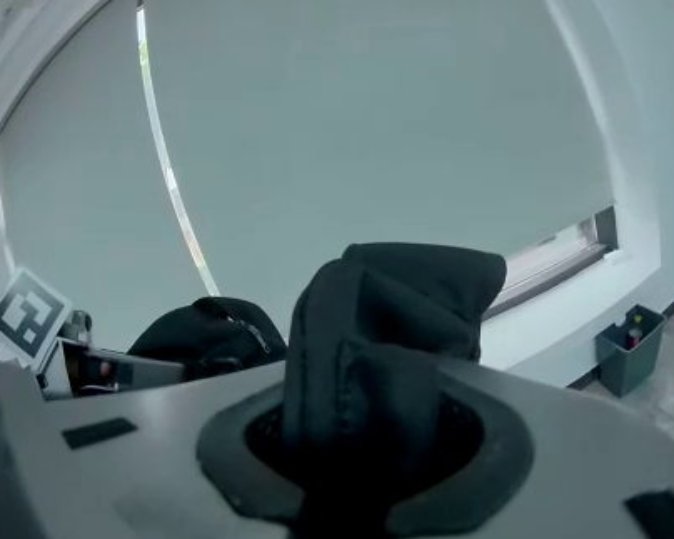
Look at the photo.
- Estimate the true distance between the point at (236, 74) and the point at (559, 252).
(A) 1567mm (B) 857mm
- (A)
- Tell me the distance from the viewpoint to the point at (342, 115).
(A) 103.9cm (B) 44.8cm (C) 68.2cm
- (C)
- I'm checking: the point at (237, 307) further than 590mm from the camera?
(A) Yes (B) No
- (B)
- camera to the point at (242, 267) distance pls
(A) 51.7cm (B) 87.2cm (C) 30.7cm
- (B)
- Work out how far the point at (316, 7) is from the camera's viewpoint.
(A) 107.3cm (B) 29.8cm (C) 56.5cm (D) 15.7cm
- (C)
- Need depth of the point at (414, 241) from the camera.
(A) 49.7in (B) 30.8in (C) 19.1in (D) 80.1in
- (B)
